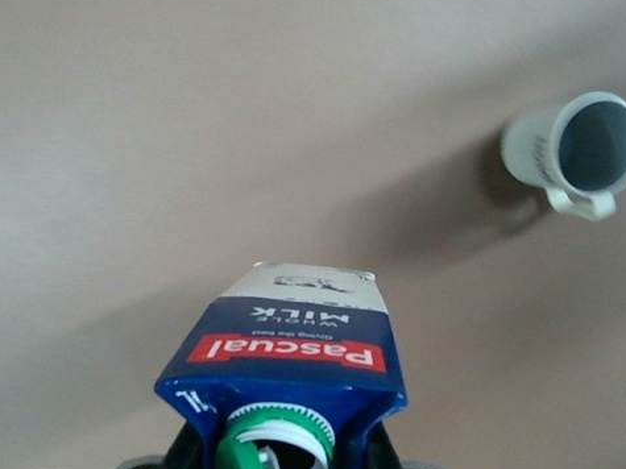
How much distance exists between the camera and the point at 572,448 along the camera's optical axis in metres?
0.587

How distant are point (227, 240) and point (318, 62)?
0.188 metres

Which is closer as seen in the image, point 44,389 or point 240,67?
point 240,67

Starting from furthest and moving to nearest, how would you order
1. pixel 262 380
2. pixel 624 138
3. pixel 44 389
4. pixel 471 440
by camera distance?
pixel 471 440, pixel 44 389, pixel 624 138, pixel 262 380

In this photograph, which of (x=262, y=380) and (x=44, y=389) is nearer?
(x=262, y=380)

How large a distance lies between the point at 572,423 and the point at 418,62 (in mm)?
444

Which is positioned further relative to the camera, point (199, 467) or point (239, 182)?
point (239, 182)

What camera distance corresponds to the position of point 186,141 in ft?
1.573

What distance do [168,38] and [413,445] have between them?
1.603 feet

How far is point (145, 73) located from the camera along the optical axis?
466 mm

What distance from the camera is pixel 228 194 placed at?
492mm

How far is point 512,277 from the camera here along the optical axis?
539 mm

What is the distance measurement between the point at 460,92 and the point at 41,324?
1.529 feet

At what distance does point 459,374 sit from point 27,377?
0.449 meters

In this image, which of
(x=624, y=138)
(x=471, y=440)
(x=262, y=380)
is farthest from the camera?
(x=471, y=440)

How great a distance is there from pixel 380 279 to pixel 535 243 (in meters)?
0.171

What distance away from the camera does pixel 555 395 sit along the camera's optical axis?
571mm

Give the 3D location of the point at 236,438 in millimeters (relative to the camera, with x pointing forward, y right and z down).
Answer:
(126, -19, 51)

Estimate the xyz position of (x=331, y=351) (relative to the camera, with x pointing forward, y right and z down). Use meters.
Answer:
(0.150, 0.005, 0.035)

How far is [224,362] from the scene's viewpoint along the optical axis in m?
0.141

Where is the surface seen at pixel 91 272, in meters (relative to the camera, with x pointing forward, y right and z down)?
(0.491, -0.213, 0.036)

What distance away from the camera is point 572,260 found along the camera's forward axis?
1.783 feet

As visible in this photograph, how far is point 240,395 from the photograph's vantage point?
0.440ft
